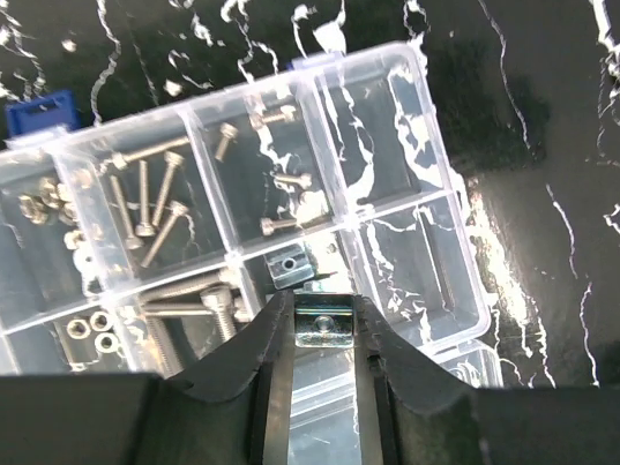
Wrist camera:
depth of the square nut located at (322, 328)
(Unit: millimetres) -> 148 mm.
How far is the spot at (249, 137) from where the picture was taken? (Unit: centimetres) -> 22.1 cm.
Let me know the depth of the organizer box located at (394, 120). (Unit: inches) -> 9.0 in.
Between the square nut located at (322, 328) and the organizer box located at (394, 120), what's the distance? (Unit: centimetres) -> 12.5 cm.
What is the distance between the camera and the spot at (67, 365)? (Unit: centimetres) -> 21.7 cm.
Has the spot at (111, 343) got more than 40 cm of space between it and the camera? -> Nope.
